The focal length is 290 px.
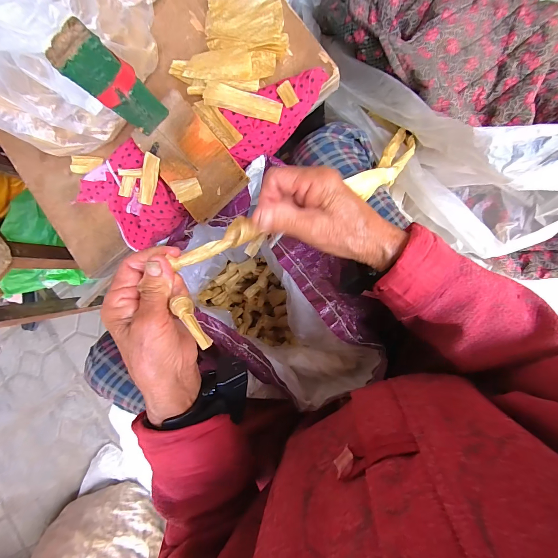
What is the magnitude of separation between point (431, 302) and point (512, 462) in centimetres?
11.7

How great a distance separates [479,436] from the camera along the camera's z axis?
179 mm

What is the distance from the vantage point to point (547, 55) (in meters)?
0.528

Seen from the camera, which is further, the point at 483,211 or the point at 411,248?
the point at 483,211

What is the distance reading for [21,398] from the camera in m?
0.965

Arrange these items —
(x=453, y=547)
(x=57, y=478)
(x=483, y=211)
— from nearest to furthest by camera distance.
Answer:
(x=453, y=547) → (x=483, y=211) → (x=57, y=478)

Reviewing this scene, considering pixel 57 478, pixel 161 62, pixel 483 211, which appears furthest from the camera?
pixel 57 478

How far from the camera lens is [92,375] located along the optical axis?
36.5 centimetres

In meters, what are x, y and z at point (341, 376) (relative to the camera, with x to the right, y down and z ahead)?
(0.072, 0.113, 0.337)

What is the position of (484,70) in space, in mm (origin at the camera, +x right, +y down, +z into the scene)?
(389, -394, 552)

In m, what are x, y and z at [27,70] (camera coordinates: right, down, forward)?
(-0.250, -0.208, 0.291)

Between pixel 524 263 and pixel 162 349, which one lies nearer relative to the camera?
pixel 162 349

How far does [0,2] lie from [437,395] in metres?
0.457

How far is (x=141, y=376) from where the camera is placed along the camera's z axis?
22.5 cm

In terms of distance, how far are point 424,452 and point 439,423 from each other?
0.027 metres

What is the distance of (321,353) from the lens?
14.44 inches

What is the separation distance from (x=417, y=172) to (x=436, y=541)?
493mm

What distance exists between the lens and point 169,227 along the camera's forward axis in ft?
1.228

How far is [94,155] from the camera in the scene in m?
0.373

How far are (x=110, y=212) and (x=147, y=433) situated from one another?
0.876 feet

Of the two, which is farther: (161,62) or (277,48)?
(161,62)
